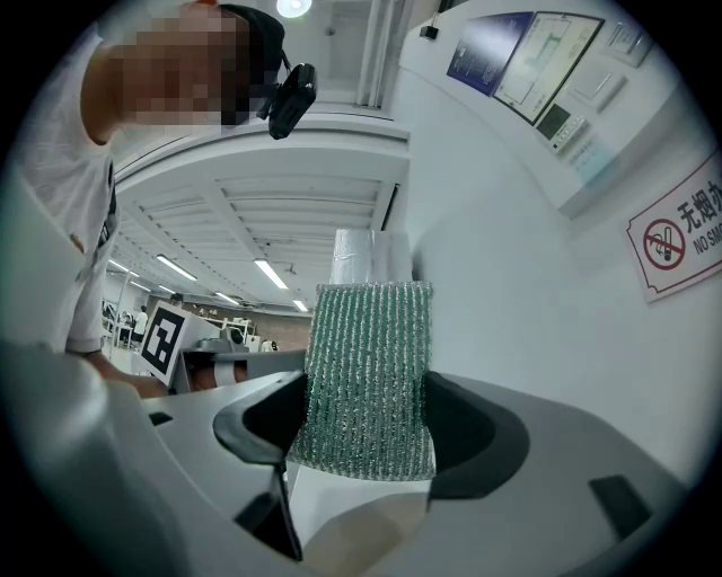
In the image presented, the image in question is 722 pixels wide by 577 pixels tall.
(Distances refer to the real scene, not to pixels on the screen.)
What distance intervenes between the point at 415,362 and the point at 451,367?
517 millimetres

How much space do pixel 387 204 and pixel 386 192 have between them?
0.152 meters

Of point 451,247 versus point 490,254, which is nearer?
point 490,254

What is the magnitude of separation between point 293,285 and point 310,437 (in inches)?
160.49

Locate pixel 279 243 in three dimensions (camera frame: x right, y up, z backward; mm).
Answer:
(-1291, 688, -2419)

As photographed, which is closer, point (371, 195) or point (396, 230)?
point (396, 230)

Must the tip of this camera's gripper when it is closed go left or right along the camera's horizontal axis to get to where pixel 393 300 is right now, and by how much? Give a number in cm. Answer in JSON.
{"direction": "right", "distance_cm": 2.5}

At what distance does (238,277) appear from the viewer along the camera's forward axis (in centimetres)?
341.9

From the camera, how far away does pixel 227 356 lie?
0.106 meters

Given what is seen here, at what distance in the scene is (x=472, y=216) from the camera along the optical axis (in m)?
0.452

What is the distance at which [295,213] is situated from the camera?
1.874 meters

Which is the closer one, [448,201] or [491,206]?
[491,206]

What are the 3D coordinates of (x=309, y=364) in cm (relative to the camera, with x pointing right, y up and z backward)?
(-3.1, -4.4, -9.1)

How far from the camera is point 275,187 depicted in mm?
1506

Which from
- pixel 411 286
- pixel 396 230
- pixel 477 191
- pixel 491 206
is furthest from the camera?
pixel 396 230

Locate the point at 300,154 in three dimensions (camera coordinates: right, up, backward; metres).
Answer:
(-0.451, 0.965, -1.001)

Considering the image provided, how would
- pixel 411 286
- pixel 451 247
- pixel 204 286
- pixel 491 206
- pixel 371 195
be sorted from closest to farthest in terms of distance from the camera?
pixel 411 286 < pixel 491 206 < pixel 451 247 < pixel 371 195 < pixel 204 286

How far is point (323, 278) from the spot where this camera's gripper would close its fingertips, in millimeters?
3508

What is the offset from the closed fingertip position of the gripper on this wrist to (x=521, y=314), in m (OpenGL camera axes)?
(0.335, -0.002, -0.170)

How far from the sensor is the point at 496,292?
352mm

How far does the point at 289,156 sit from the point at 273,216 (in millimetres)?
1073

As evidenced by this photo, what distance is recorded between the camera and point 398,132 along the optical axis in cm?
105.1

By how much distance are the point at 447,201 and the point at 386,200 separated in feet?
3.430

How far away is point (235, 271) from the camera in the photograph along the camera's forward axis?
3.123m

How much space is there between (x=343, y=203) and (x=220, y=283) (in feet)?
13.683

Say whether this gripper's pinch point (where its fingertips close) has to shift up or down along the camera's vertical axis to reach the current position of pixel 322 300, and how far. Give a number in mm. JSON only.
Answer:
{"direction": "up", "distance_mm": 46}

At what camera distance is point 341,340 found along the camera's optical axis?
0.312 feet
